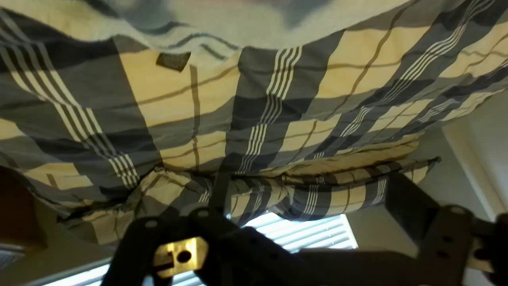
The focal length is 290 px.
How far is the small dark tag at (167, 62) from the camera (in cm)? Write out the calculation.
Actual span: about 3.4 cm
Endpoints: (156, 62), (187, 62)
Span in the image = 187 - 156 = 31 px
Depth = focal length * actual span / span in the image = 290 * 3.4 / 31 = 31.8 cm
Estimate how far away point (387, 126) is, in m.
0.91
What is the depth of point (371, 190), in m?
1.21
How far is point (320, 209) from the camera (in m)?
1.16
